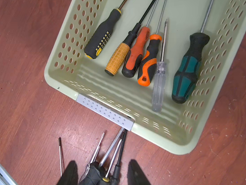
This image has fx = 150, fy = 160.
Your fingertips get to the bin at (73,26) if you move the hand 2 inches left, 2 inches up and 8 inches forward.
